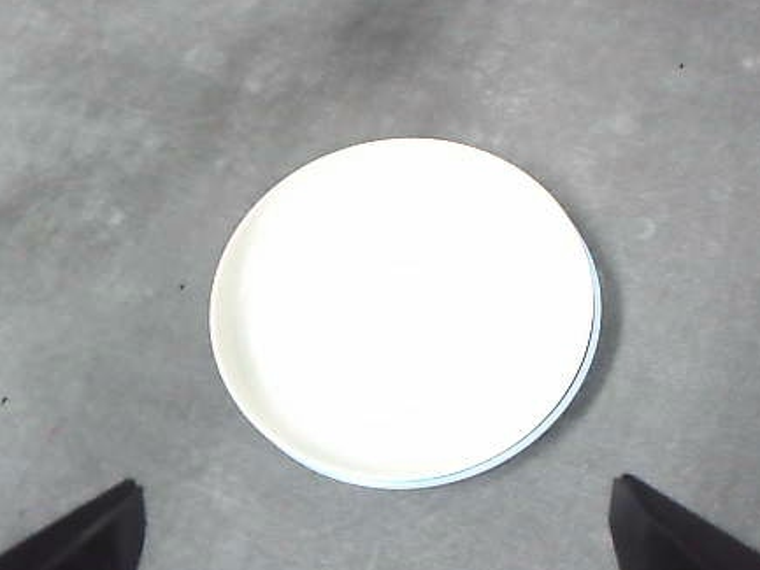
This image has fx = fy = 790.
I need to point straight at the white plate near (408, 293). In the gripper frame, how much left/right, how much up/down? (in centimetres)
Right 1.7 centimetres, down 8.0 centimetres

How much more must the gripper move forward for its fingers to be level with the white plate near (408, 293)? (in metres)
Approximately 0.319 metres

